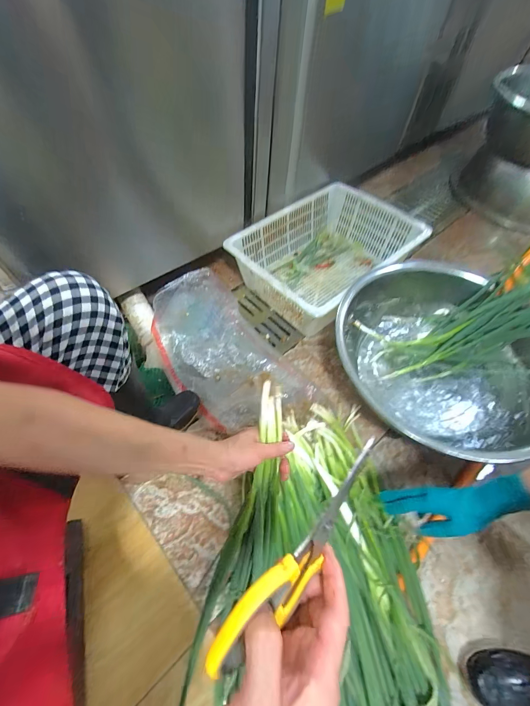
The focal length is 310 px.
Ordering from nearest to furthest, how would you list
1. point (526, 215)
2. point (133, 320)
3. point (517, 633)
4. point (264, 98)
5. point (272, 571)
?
point (272, 571) < point (517, 633) < point (133, 320) < point (264, 98) < point (526, 215)

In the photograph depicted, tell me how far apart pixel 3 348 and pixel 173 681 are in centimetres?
65.7

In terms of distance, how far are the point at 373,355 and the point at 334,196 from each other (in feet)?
2.227

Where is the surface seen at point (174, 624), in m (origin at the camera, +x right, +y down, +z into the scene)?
(-0.177, 0.534, 0.611)

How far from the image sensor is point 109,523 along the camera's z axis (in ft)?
2.301

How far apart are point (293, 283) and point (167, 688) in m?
1.078

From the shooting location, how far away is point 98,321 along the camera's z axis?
16.56 inches

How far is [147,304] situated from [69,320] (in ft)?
2.070

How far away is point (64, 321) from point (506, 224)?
5.761ft

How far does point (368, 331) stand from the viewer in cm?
95.1

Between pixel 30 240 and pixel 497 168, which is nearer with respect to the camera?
pixel 30 240

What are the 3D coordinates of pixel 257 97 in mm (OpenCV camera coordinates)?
(-23, -846, 1032)

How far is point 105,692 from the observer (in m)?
0.559

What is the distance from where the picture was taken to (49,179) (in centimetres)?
107.0

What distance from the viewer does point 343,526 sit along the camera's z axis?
0.630m

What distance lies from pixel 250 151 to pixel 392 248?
682mm

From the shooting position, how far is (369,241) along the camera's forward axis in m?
1.206

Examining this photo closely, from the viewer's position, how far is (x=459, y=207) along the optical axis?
4.862 ft

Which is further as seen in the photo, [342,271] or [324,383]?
[342,271]

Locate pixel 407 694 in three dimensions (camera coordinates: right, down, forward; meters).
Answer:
(0.240, 0.574, 0.524)

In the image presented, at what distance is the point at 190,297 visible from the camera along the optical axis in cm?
103.7

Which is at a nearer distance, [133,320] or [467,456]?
[467,456]

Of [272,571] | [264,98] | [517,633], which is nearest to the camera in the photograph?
[272,571]
